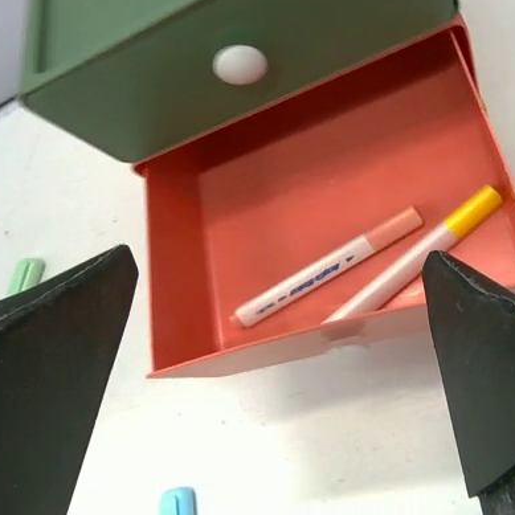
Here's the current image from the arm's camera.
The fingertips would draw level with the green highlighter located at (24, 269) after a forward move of 179 mm.
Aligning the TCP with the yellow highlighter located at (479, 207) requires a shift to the right.
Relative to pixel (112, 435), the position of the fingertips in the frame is higher.
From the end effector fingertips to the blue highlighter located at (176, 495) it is 279 mm.
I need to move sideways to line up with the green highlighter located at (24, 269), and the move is 257 mm to the left.
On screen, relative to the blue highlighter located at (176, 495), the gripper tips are higher.
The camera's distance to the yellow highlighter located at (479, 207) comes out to 256 mm.
